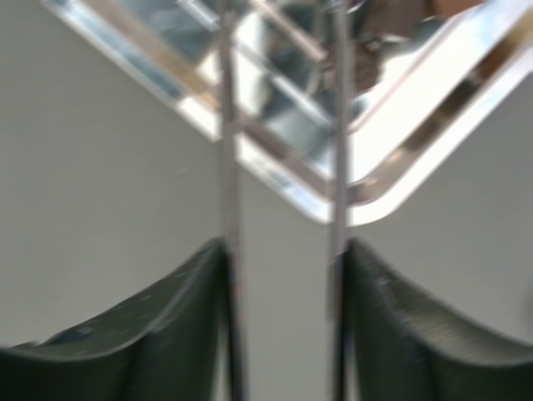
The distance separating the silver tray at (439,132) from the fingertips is 5.2in.
